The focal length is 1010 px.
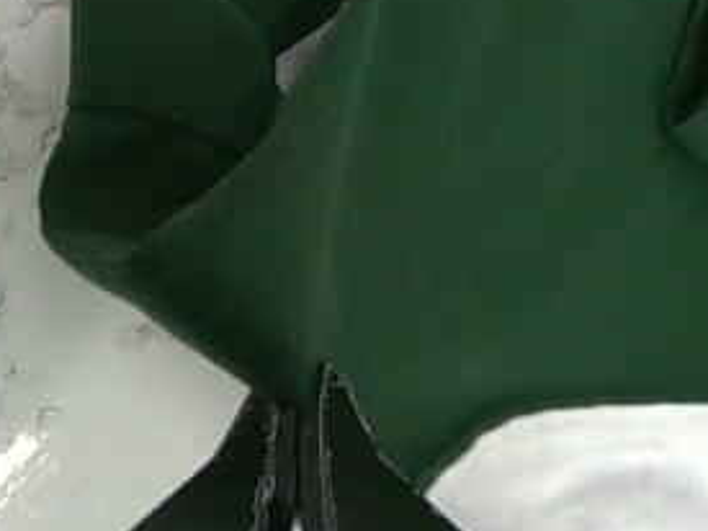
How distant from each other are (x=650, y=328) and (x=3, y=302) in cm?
15.5

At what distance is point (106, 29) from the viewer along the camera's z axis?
0.178 metres

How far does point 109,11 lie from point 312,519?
116 mm

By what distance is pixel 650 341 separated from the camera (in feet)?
0.832

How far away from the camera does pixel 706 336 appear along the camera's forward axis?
26.2 cm

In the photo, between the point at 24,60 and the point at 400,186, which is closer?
the point at 24,60

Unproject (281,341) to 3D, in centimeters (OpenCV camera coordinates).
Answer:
(-1.3, 1.3, 17.6)

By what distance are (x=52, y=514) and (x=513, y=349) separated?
0.353ft

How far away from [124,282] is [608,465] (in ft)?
0.451

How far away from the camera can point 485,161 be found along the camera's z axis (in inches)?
8.79

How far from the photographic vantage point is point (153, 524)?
9.2 centimetres

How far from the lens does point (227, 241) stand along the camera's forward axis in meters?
0.176

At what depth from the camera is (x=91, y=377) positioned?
0.191 metres

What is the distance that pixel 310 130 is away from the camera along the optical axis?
193mm

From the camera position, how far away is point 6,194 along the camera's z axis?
179 mm

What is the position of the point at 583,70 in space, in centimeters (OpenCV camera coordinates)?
(5.3, -4.5, 23.5)

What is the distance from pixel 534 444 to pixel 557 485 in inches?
0.47

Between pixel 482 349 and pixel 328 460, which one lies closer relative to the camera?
pixel 328 460

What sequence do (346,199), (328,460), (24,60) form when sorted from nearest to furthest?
(328,460) → (24,60) → (346,199)

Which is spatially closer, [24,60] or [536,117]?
[24,60]

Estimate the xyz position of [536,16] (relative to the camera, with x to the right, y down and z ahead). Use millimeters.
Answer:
(40, -55, 226)

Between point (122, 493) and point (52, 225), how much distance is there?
0.057 m

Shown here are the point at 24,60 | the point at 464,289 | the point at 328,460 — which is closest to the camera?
the point at 328,460
